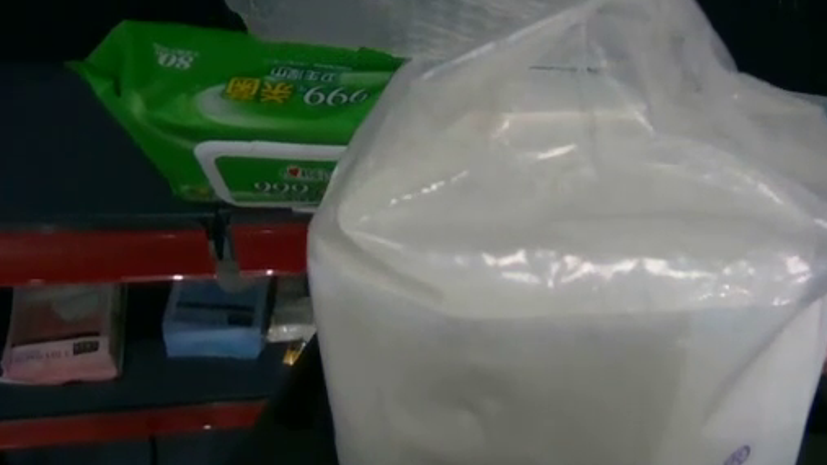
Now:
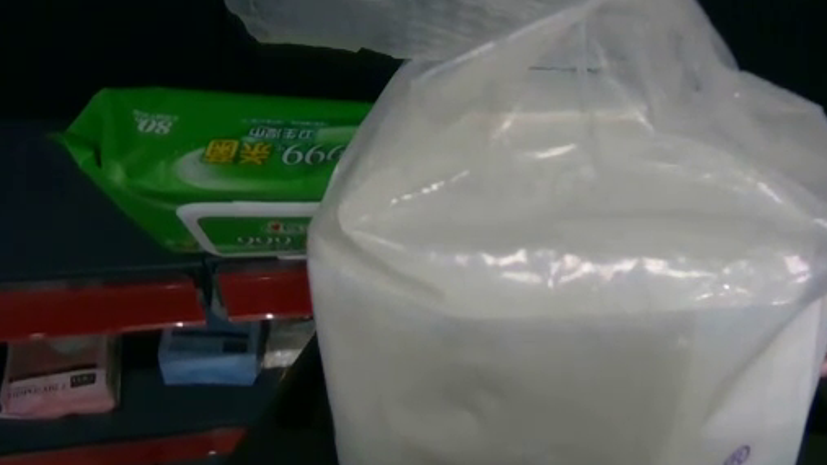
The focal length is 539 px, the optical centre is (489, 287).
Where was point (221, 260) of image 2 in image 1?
[234, 210]
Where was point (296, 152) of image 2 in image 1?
[317, 93]
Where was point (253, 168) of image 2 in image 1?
[275, 106]
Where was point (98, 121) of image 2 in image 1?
[118, 53]
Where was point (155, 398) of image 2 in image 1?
[158, 370]
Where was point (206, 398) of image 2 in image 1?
[208, 371]
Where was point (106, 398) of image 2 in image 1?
[109, 367]
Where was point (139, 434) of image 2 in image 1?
[140, 404]
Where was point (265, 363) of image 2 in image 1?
[269, 336]
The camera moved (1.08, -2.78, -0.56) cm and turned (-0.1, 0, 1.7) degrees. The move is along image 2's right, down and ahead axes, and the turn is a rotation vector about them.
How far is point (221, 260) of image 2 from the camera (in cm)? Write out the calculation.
Same point in image 1: (234, 210)
Lens distortion: small
With the camera's turn undone = (234, 210) rotated by (0.1, 0, -1.7) degrees = (232, 217)
Parallax in y = 217 - 260 = -43 px
Pixels from centre = 217 - 287 = -70 px
Depth = (focal length * move down - pixels from centre * move ahead) / parallax = (539 * (-2.78) - (-70) * (-0.56)) / (-43) = (-1498.42 - 39.2) / (-43) = -1537.62 / (-43) = 35.8 cm
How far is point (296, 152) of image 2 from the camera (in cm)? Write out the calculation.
Same point in image 1: (317, 93)
Lens distortion: small
With the camera's turn undone = (317, 93) rotated by (0.1, 0, -1.7) degrees = (311, 97)
Parallax in y = 97 - 152 = -55 px
Pixels from centre = 97 - 287 = -190 px
Depth = (focal length * move down - pixels from centre * move ahead) / parallax = (539 * (-2.78) - (-190) * (-0.56)) / (-55) = (-1498.42 - 106.4) / (-55) = -1604.82 / (-55) = 29.2 cm
